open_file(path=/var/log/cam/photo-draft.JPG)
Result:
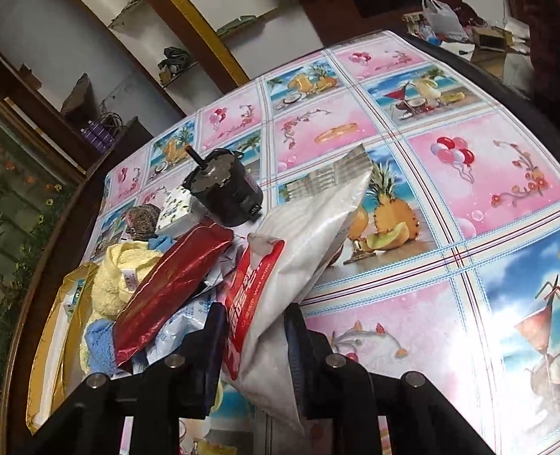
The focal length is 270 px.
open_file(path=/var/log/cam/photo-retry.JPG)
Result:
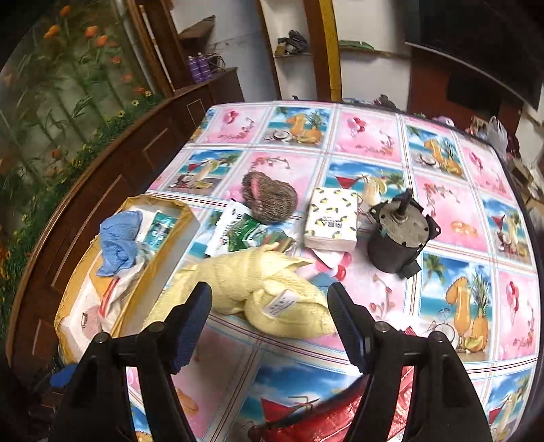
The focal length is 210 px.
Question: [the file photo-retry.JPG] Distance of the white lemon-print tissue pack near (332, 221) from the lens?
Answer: ~8.1 inches

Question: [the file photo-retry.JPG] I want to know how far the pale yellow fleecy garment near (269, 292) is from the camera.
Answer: ~6.6 inches

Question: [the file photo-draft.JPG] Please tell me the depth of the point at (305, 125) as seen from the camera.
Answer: ~13.1 inches

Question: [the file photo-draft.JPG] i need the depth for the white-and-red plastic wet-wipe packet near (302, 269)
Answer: ~4.1 inches

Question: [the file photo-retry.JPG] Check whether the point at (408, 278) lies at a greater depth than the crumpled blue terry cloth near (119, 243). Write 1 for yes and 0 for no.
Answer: 0

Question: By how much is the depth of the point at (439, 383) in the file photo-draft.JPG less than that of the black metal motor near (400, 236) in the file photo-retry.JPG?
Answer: 1.8 inches

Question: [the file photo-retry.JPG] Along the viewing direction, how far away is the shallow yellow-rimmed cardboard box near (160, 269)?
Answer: ~8.9 inches

